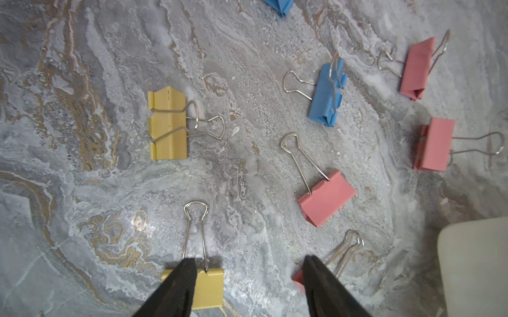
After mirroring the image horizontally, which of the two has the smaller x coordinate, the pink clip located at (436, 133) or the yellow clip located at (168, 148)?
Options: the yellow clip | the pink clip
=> the pink clip
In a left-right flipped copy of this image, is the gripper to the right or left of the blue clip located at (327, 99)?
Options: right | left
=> right
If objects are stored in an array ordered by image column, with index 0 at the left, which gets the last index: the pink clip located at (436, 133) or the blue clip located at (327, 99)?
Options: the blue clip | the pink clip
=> the pink clip
